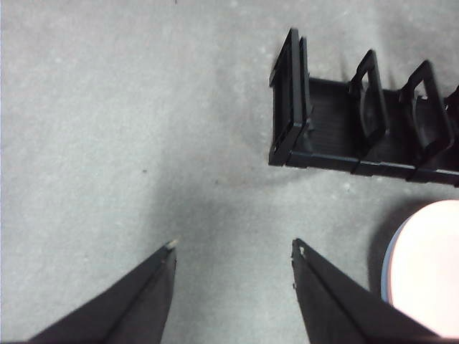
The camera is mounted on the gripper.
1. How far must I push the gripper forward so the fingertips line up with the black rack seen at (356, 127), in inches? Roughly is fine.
Roughly 11 inches.
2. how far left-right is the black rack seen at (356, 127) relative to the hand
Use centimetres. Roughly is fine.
14 centimetres right to line up with the black rack seen at (356, 127).
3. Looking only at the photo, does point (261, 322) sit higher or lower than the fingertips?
Point (261, 322) is lower in the photo.
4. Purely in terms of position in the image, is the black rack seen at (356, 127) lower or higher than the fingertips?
In the image, the black rack seen at (356, 127) appears higher than the fingertips.
